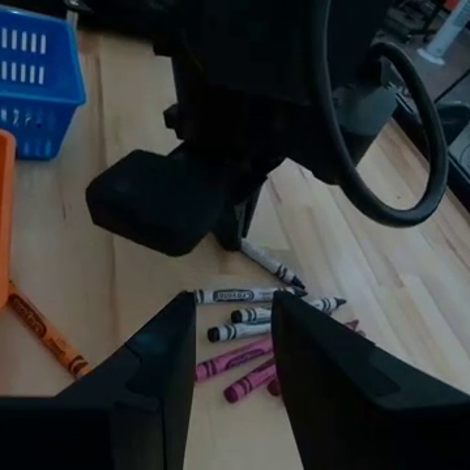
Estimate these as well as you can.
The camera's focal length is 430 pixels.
Operator: If the right half of the photo were blacked out, could you still see the orange crayon @ 46,330?
Robot: yes
Operator: Which side edge of the image does the crayons @ 239,329 manage to be nearer to than the orange crayon @ 46,330, right or left?
Robot: right
